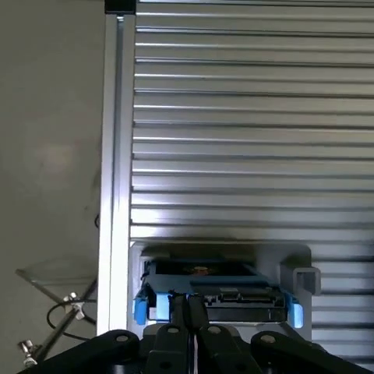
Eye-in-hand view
Determine whether the spot at (134, 54) is positioned at a distance of less than 27cm from the camera. Answer: no
The spot at (159, 285) — depth, in centimeters? Round it. Reply in plain English. Answer: Estimated at 23cm.
depth of the disk at (217, 300)
In centimeters, please. Round it. Reply in plain English. Answer: I'd say 22cm.
Say which is nearer to the lens: the spot at (251, 19) or the spot at (108, 352). Reply in plain English. Answer: The spot at (108, 352) is closer.
What's the camera depth reading for the spot at (64, 189), in centimeters? Round it. Reply in plain English. Answer: Depth: 119cm.
